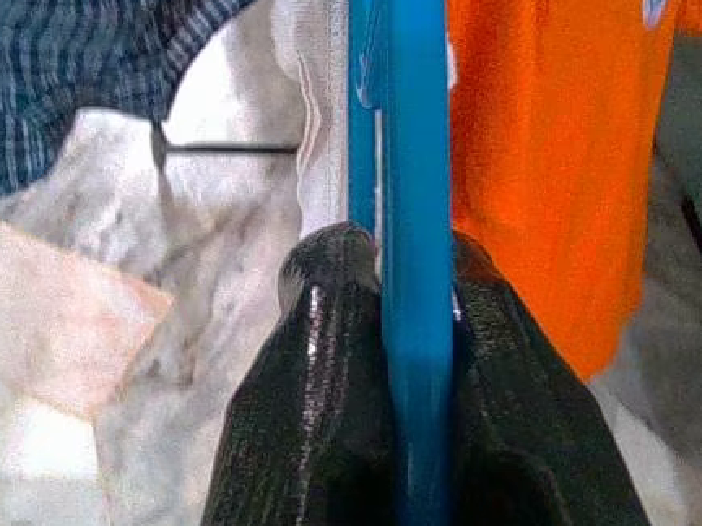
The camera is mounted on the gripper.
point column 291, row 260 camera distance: 8.7 cm
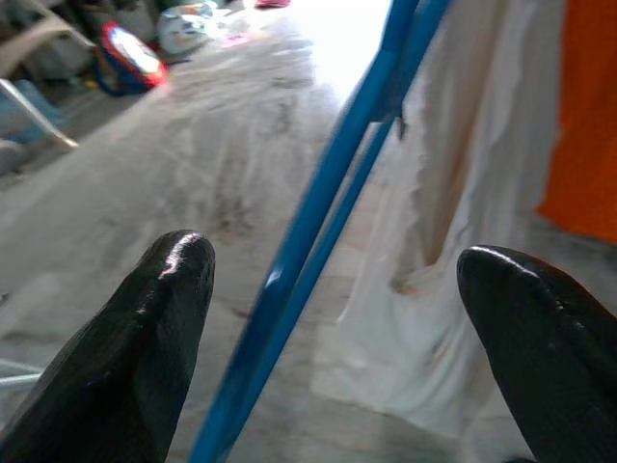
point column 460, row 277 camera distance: 10.6 cm
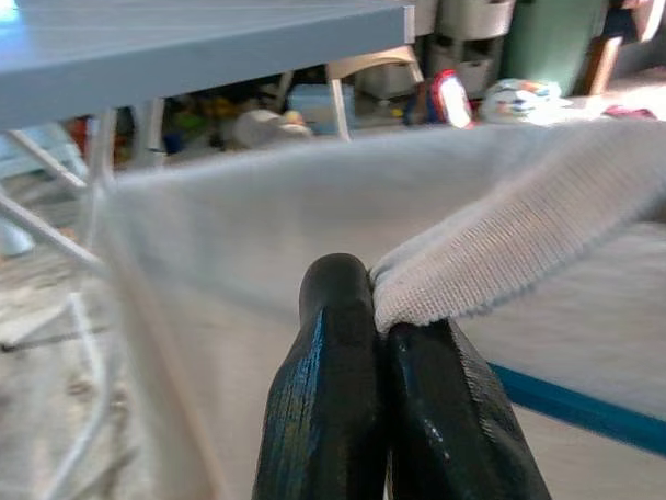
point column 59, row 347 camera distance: 104.4 cm
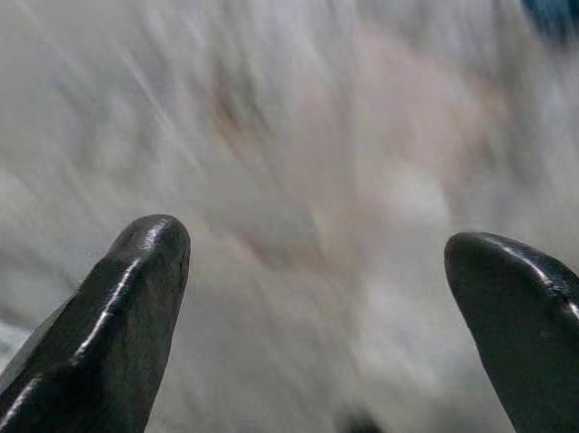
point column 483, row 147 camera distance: 76.1 cm
